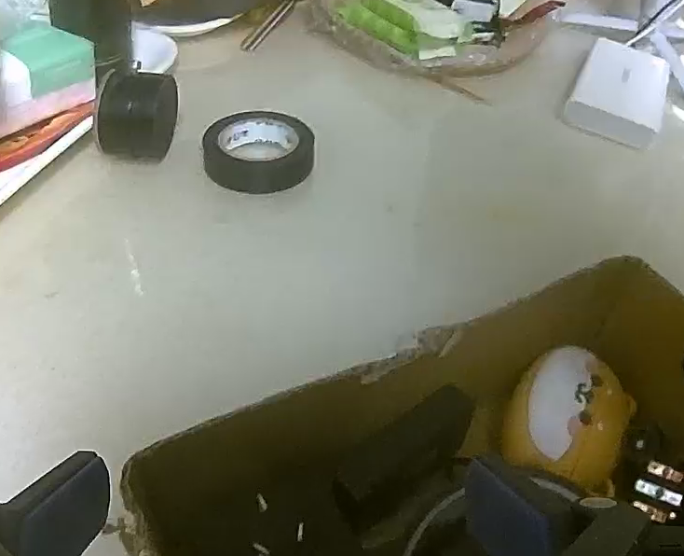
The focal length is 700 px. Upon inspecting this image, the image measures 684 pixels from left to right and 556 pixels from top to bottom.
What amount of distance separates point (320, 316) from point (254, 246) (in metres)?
0.063

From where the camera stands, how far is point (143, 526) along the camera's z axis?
187 millimetres

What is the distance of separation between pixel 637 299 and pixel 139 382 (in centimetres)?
23.6

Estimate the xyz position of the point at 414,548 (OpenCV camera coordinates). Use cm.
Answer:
(2.6, 9.4, 22.8)

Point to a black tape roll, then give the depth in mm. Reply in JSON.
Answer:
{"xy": [257, 153], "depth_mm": 460}

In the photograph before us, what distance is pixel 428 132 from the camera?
49.6cm

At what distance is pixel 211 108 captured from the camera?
500 mm

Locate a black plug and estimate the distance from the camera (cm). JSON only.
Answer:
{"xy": [663, 487], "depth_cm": 25.8}

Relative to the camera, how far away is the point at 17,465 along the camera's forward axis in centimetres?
27.9

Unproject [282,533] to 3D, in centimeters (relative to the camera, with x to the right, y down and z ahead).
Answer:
(-1.9, 8.6, 22.3)

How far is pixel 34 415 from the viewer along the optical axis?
29.9 centimetres

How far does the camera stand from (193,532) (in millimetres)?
223

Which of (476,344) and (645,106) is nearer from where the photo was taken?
(476,344)

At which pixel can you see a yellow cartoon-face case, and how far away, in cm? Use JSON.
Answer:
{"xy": [567, 410], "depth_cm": 26.5}

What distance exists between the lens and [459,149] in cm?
48.3

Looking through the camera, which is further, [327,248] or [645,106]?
[645,106]

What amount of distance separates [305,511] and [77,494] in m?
0.129

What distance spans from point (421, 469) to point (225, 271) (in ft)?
0.559

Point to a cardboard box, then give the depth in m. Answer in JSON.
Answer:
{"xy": [648, 289], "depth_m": 0.287}

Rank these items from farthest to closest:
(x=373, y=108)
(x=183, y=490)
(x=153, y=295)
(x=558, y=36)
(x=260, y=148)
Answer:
(x=558, y=36), (x=373, y=108), (x=260, y=148), (x=153, y=295), (x=183, y=490)

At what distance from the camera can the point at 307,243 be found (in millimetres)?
399

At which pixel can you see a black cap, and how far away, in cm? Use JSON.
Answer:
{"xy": [137, 115], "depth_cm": 41.0}
